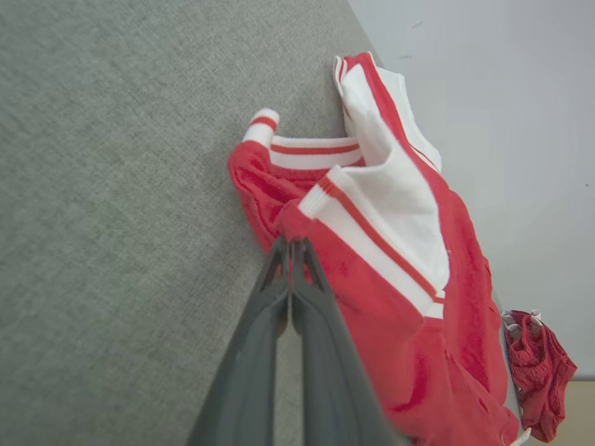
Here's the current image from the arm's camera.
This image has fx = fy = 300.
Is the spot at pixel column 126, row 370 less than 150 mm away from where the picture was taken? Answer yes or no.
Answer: Yes
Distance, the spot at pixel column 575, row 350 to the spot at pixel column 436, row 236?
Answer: 1170 mm
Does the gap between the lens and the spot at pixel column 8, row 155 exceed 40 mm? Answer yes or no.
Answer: Yes
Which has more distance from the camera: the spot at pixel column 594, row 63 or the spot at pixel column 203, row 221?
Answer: The spot at pixel column 594, row 63
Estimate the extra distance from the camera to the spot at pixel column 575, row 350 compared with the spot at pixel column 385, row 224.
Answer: 770 mm
